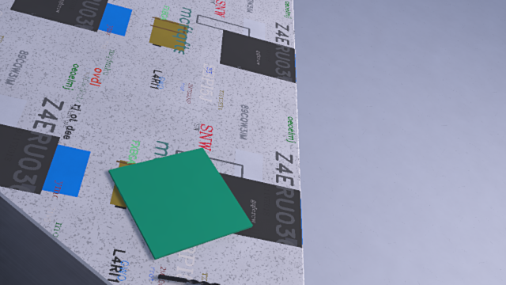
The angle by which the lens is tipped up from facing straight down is 47°.
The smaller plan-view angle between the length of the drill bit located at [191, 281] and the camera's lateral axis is 1°.
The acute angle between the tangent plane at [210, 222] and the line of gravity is 90°.
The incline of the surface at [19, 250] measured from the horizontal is 90°.
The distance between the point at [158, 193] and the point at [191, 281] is 9.8 cm.
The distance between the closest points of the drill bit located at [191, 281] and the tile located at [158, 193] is 1.6 cm.
